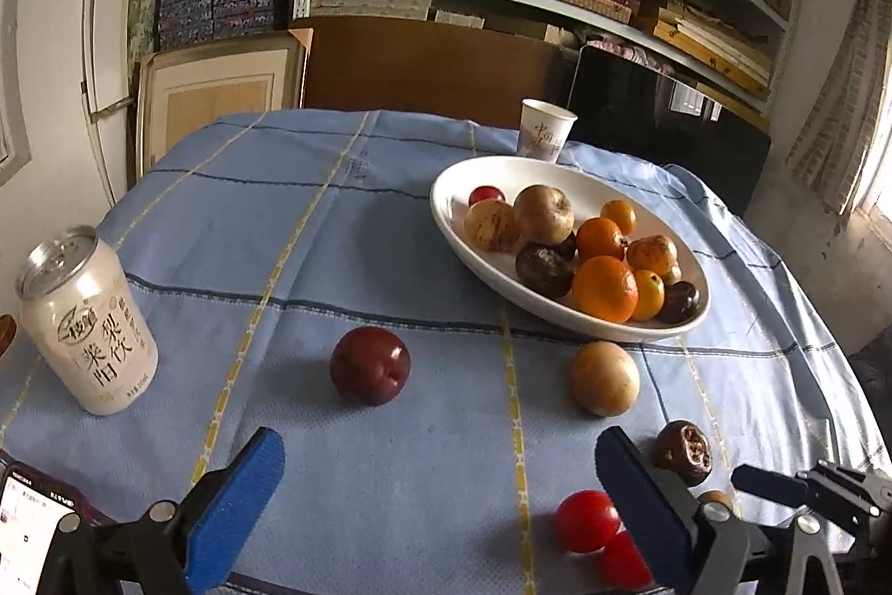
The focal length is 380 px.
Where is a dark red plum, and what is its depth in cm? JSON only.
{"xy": [370, 367], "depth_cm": 17.7}
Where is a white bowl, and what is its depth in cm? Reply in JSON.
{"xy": [444, 208], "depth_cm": 28.5}
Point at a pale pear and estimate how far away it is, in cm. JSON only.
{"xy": [604, 377], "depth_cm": 19.6}
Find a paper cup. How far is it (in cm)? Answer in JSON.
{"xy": [545, 128], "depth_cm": 41.3}
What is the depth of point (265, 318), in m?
0.223
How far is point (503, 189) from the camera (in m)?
0.368
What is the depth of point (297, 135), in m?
0.435
